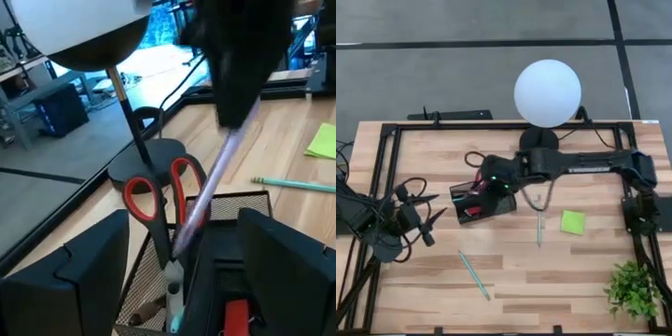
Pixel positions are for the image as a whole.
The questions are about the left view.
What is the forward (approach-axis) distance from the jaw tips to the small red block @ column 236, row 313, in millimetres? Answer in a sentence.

For the fingertips to be even with the small red block @ column 236, row 313, the arm must advance 119 millimetres.

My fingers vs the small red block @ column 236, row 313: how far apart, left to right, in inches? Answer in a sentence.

The arm's lateral step to align the jaws with the small red block @ column 236, row 313 is 2.4 inches right.

